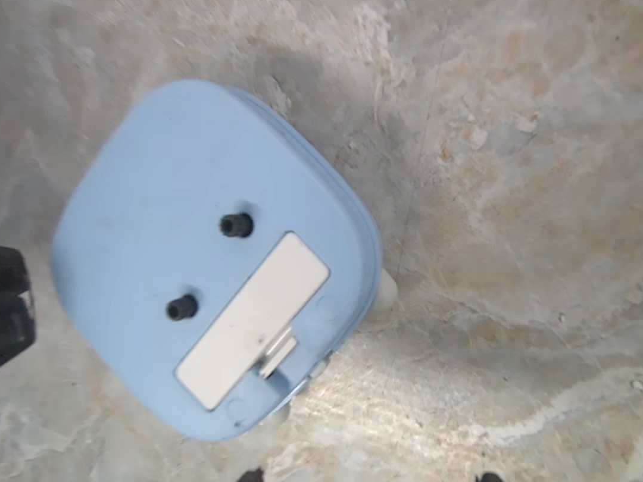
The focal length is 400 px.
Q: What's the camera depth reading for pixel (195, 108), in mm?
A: 124
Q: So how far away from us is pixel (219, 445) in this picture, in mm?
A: 172
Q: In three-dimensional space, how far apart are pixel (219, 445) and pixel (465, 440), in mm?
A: 102
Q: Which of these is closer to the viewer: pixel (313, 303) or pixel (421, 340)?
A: pixel (313, 303)
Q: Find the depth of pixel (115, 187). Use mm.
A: 133
